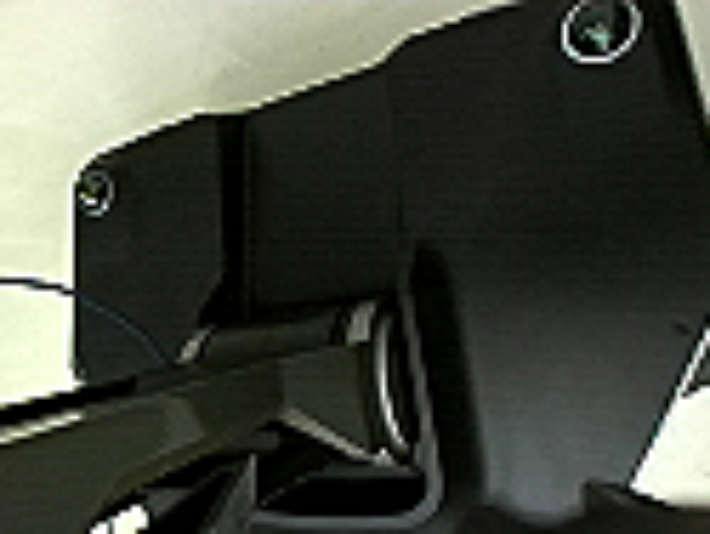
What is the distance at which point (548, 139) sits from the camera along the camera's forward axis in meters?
0.41

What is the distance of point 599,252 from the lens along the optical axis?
0.39 meters

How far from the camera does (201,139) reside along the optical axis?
554mm

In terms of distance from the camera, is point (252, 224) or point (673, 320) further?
point (252, 224)

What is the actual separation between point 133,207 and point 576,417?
49.7cm

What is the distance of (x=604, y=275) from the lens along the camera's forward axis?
384 mm

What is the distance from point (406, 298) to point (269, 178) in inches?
9.71

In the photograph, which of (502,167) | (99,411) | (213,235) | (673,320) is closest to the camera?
(99,411)

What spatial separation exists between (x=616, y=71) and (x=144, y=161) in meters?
0.48

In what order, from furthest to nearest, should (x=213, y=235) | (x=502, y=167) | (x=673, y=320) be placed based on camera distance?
(x=213, y=235) > (x=502, y=167) > (x=673, y=320)

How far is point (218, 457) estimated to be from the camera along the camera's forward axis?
11.03 inches

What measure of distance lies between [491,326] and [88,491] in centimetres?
30.2

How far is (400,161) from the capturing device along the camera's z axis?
44.5 cm

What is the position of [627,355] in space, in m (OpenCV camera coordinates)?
(0.194, 0.063, 0.372)

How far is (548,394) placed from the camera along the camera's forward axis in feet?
1.26

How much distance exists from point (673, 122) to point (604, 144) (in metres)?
0.05

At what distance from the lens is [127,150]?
59.6cm

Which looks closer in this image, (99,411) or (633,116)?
(99,411)

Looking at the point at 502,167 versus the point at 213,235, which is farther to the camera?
the point at 213,235

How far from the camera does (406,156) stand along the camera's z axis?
44.3 centimetres

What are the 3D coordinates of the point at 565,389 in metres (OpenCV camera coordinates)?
(0.155, 0.090, 0.383)

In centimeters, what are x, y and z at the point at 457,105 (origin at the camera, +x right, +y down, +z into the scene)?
(8.6, -13.7, 43.5)

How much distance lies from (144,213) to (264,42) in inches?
15.41
